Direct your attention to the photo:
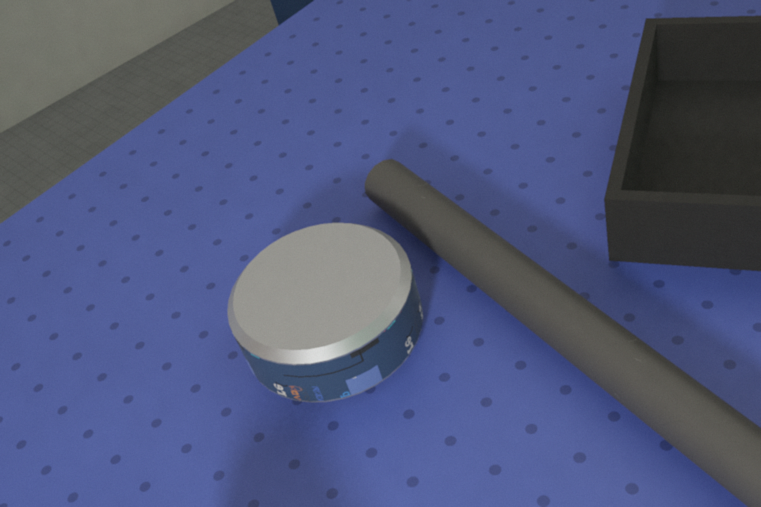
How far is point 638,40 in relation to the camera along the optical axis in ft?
1.82

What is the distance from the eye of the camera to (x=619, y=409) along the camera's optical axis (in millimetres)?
379

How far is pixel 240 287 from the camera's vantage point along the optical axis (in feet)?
1.40

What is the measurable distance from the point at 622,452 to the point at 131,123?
2.06 metres

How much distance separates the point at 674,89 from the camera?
20.10 inches

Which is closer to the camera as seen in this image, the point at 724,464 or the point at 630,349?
the point at 724,464

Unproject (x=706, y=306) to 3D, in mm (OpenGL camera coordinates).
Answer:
(140, -23, -406)

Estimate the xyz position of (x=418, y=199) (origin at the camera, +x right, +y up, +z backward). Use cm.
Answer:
(1.9, 2.6, -45.8)

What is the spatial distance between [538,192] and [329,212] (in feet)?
0.37

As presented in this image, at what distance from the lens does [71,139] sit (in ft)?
7.48

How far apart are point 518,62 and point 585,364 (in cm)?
24.7

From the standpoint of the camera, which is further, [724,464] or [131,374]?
[131,374]

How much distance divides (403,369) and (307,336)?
0.161 feet

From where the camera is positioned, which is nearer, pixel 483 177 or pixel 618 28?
pixel 483 177

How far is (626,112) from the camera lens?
1.474 ft

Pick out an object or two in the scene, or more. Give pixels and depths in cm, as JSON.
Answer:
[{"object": "can", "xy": [326, 312], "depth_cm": 40.4}]

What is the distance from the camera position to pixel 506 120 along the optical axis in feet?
1.74

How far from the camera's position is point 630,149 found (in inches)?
17.05
